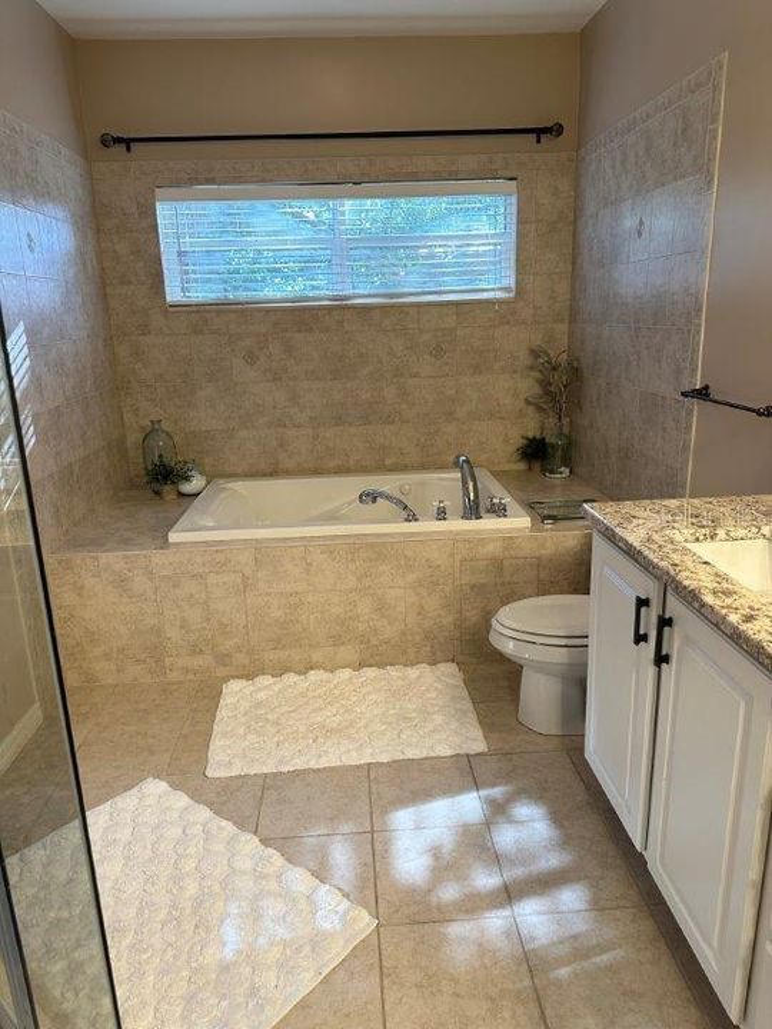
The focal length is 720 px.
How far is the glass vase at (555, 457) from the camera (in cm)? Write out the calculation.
Edge pixels: (557, 430), (557, 479)
Actual size: about 25.6 cm
Size in pixels = 479 - 430 = 49 px
Distance = focal length * actual size / size in pixels = 720 * 25.6 / 49 = 376.2 cm
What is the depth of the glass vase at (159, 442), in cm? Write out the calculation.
Edge pixels: (150, 421), (150, 469)
Actual size: about 24.7 cm
Size in pixels = 469 - 421 = 48 px
Distance = focal length * actual size / size in pixels = 720 * 24.7 / 48 = 370.5 cm
